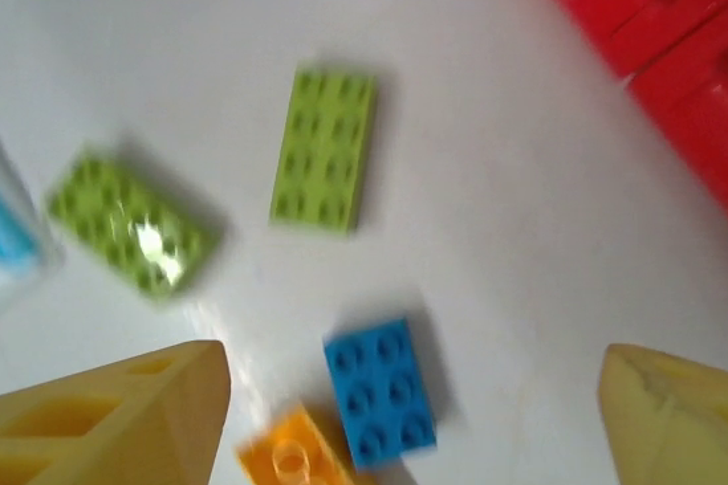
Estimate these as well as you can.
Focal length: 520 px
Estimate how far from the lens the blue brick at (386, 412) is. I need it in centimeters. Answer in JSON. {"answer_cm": 19.2}
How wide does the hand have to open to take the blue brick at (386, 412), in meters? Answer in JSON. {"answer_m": 0.032}
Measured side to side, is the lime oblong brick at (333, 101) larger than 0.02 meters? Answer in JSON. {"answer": true}
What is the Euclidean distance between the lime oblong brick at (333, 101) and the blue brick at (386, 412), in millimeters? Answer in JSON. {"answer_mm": 119}
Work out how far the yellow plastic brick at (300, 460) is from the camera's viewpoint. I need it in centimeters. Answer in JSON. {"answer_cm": 19.0}
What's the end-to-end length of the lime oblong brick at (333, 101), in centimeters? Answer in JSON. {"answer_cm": 6.1}
